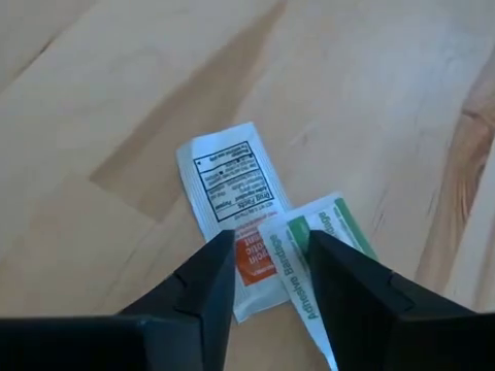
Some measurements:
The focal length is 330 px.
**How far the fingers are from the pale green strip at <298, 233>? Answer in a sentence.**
It's 11 millimetres.

